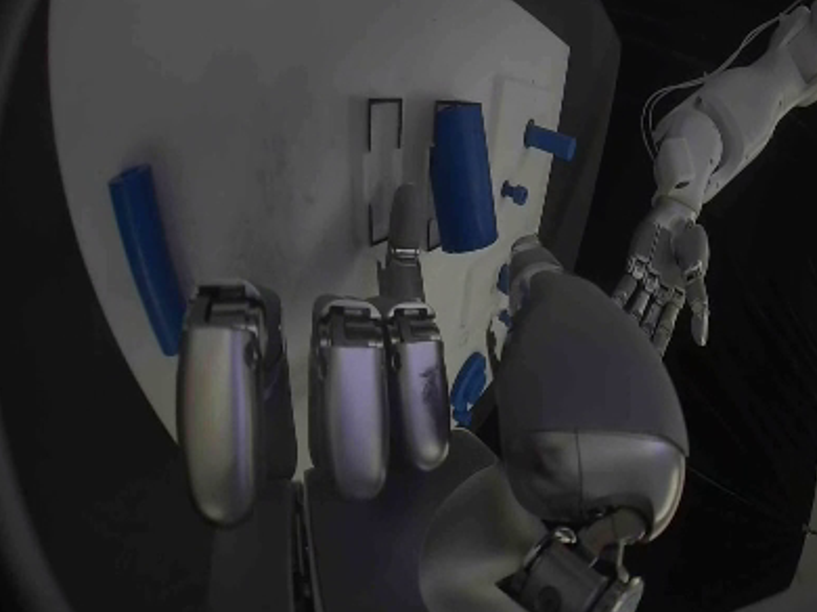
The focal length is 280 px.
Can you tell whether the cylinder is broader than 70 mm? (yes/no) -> No.
